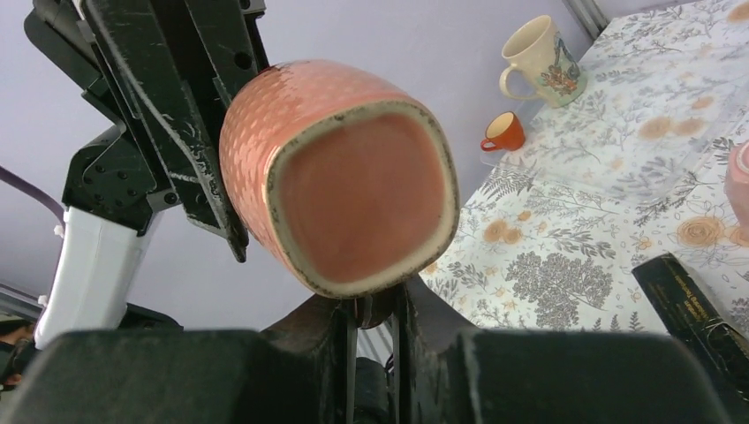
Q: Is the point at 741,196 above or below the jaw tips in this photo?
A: above
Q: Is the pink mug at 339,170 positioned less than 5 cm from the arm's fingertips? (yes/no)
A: no
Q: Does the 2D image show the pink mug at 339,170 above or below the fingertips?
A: above
